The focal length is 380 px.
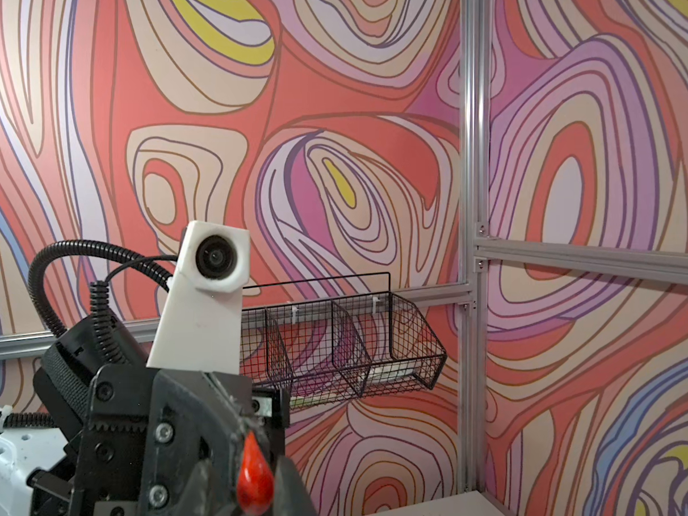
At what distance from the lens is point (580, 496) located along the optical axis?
2.311 feet

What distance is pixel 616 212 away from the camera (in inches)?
24.24

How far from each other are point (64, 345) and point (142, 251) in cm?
40.5

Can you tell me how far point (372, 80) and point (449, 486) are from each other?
0.771 metres

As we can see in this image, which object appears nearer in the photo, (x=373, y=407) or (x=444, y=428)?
(x=373, y=407)

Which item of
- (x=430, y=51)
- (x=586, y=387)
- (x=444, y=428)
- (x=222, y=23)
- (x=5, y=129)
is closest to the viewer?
(x=5, y=129)

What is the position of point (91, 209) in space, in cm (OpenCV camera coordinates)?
(-39.9, -7.2, 52.6)

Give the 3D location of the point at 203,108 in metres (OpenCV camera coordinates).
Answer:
(-0.230, -0.228, 0.585)

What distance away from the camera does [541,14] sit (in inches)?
26.46

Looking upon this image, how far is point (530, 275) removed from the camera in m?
0.736

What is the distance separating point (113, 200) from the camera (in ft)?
1.768

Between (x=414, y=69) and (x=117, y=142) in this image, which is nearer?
(x=117, y=142)

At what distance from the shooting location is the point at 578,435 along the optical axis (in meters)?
0.702

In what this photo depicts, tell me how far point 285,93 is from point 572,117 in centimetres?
42.3

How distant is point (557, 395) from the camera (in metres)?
0.726

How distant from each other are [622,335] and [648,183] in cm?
19.4

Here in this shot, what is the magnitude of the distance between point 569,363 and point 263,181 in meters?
0.556

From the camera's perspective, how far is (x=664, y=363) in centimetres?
60.3

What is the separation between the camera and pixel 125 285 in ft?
1.843

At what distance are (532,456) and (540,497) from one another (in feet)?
0.203

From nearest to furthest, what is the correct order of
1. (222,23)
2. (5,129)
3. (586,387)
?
(5,129), (222,23), (586,387)

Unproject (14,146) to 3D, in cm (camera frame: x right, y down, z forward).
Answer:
(-49.3, -15.8, 47.2)
